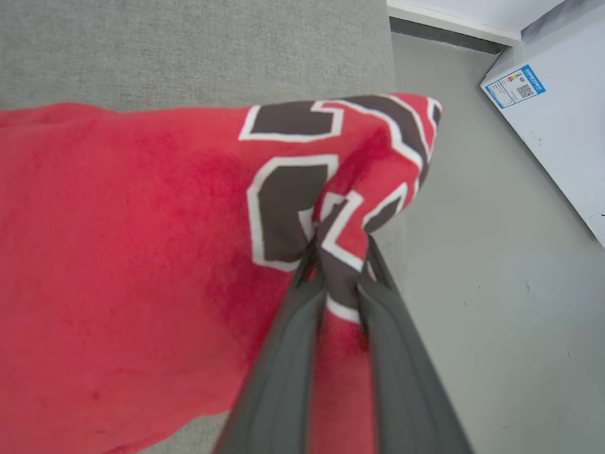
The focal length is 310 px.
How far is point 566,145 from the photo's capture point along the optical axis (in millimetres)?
610

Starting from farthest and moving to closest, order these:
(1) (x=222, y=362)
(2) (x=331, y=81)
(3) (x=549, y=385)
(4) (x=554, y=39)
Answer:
1. (3) (x=549, y=385)
2. (4) (x=554, y=39)
3. (2) (x=331, y=81)
4. (1) (x=222, y=362)

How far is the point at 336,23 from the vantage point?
0.212m

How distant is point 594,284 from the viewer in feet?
2.347

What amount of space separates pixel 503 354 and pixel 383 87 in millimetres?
670

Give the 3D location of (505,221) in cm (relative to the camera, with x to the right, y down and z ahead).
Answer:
(46.9, -1.4, 65.9)

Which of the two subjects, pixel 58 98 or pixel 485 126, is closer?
pixel 58 98

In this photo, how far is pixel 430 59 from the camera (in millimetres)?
637

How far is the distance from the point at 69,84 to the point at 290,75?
0.379 feet

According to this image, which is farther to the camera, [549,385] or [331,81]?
[549,385]

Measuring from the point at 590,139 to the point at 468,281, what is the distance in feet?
1.301

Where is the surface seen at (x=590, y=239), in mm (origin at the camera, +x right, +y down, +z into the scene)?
(780, 36, 733)

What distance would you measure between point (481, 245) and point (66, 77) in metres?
0.705

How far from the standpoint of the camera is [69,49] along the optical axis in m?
0.159

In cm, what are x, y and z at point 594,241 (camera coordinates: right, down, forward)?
(79.6, 3.9, 73.6)

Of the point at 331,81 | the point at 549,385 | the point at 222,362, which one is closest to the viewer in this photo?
the point at 222,362

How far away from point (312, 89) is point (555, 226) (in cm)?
81.3

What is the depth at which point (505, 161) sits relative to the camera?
66.8cm

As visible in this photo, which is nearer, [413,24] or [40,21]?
[40,21]

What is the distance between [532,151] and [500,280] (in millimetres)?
335

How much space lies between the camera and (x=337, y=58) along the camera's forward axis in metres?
0.209

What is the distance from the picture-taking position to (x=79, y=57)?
16.0 centimetres

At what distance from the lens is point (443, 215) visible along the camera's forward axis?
0.600m
